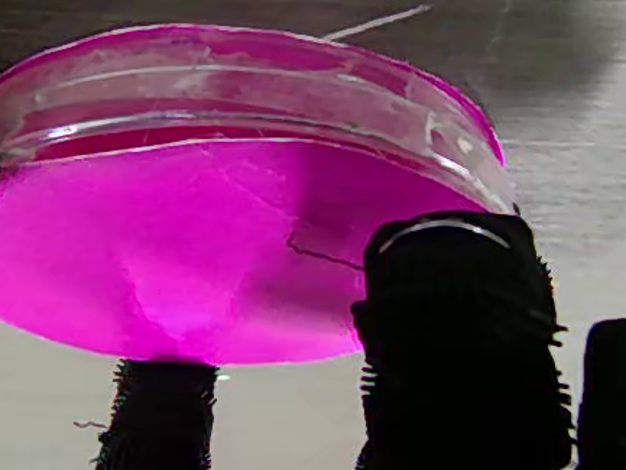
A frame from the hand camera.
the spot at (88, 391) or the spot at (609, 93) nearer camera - the spot at (609, 93)
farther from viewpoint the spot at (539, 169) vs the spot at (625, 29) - the spot at (539, 169)
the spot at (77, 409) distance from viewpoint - 10.5 inches
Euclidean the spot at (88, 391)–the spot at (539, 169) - 6.6 inches
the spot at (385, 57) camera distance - 3.7 inches
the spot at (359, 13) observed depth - 3.5 inches
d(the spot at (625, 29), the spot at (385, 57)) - 1.2 inches
